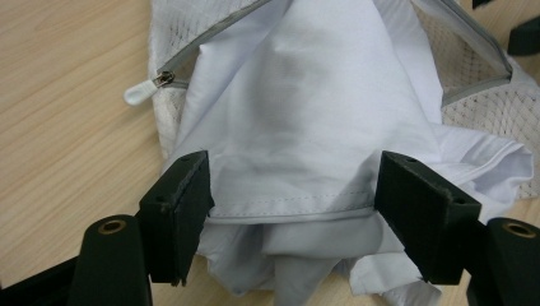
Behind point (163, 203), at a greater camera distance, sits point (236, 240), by five centimetres.
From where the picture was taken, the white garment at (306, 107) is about ten centimetres away.
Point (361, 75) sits eleven centimetres from the camera.
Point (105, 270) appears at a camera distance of five centimetres.
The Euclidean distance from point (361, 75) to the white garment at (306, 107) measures three centimetres.
